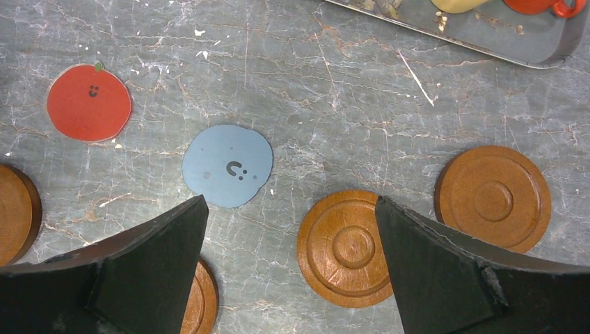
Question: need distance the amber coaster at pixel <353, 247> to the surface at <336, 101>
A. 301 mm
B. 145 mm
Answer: B. 145 mm

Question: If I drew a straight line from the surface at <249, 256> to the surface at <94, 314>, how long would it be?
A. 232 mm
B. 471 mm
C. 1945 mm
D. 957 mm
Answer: A. 232 mm

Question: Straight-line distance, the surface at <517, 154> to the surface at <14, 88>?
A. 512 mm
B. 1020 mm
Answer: A. 512 mm

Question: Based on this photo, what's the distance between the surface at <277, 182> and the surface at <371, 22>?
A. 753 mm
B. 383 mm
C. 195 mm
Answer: C. 195 mm

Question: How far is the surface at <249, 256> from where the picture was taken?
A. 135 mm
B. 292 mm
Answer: B. 292 mm

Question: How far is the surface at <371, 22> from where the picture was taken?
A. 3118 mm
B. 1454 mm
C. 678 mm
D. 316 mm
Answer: D. 316 mm

